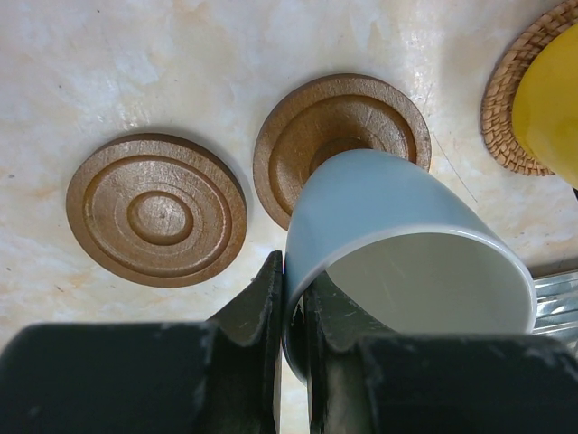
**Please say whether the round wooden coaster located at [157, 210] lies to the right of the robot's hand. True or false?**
false

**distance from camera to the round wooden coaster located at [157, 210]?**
0.222 m

